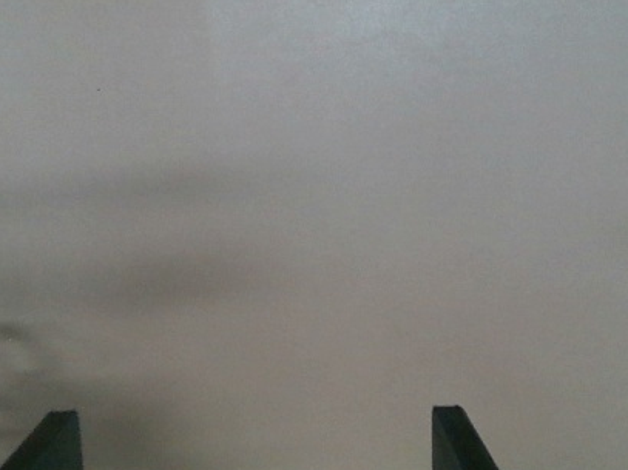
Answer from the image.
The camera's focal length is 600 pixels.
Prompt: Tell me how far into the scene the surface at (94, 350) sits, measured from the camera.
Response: I'd say 0.627 meters.

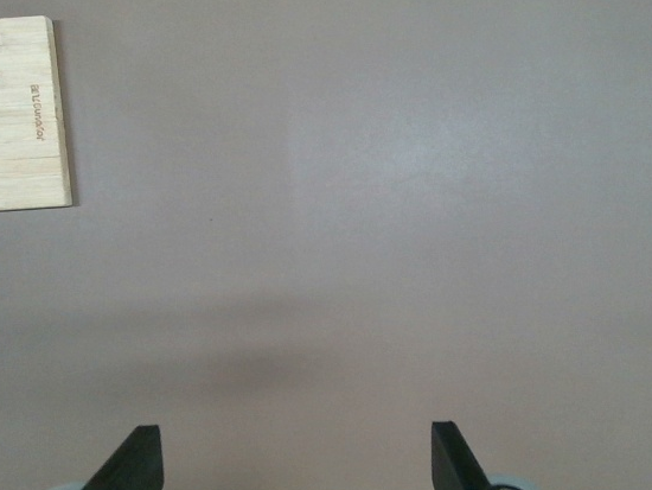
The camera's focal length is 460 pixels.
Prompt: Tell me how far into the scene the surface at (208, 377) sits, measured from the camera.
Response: I'd say 0.621 meters.

